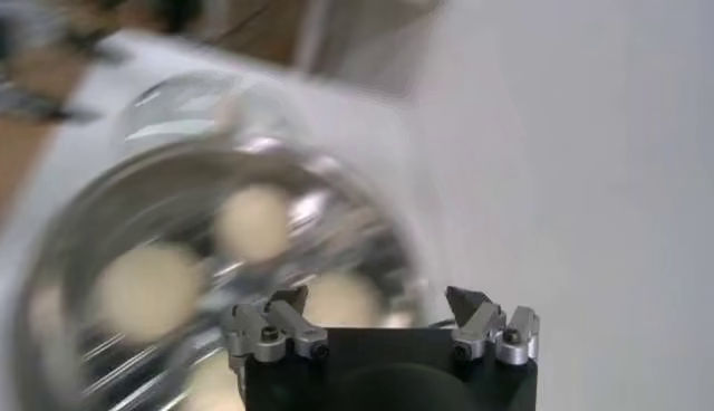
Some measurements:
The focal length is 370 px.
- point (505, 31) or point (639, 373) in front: Point (639, 373).
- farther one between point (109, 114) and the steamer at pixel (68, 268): Point (109, 114).
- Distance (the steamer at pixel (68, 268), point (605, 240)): 46.3 cm.
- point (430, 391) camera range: 12.2 cm.
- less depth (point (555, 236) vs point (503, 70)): Point (555, 236).
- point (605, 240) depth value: 35.0 cm.
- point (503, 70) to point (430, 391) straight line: 52.7 cm.
